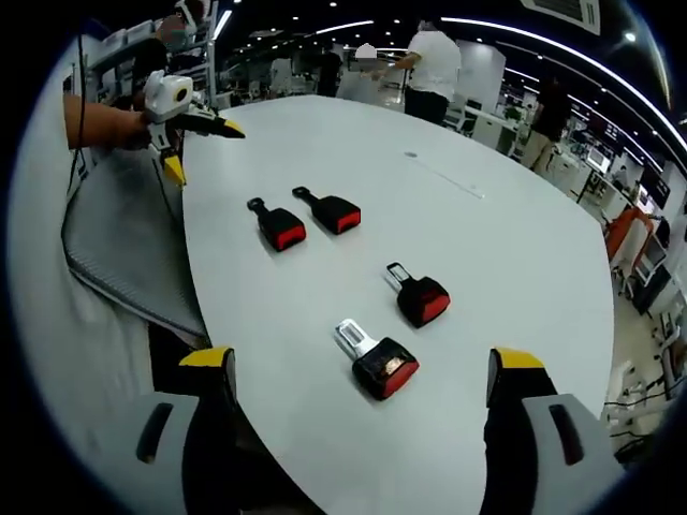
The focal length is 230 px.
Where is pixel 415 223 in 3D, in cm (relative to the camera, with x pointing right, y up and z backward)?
(12.6, 6.4, -41.6)

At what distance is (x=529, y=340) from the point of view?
24.9cm

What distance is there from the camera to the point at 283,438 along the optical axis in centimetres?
15.8

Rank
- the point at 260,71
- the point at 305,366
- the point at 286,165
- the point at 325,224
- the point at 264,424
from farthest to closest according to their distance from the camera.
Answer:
the point at 260,71, the point at 286,165, the point at 325,224, the point at 305,366, the point at 264,424

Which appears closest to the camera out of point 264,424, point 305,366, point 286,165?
point 264,424

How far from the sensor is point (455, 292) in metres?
0.31

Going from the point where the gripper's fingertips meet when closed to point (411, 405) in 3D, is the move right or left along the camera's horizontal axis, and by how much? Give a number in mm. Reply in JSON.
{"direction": "right", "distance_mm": 60}

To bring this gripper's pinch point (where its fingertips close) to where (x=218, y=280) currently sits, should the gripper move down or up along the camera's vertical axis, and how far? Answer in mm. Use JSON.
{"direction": "up", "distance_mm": 28}

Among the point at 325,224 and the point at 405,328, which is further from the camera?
the point at 325,224

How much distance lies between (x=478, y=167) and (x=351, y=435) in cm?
89.6

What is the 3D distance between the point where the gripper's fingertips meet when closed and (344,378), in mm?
108

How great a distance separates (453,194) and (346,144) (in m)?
0.38

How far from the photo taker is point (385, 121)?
3.235 feet

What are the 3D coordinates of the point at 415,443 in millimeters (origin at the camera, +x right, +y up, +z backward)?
(66, -184, -161)

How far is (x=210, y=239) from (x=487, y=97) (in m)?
3.51

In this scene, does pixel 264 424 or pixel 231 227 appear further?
pixel 231 227

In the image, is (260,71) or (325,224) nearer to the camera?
(325,224)

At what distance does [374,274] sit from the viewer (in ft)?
1.05

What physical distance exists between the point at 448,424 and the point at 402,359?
0.314 ft

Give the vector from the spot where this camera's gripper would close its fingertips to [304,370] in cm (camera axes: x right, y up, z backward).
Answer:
(-5.1, -5.7, -8.8)

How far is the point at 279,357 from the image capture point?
221 mm

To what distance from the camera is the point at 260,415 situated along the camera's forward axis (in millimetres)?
171

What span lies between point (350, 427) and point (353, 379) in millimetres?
53

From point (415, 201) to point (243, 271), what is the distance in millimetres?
373

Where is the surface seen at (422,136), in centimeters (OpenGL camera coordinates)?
(31.7, 52.4, -85.6)

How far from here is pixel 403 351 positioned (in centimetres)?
21.1

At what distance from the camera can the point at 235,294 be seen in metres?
0.27
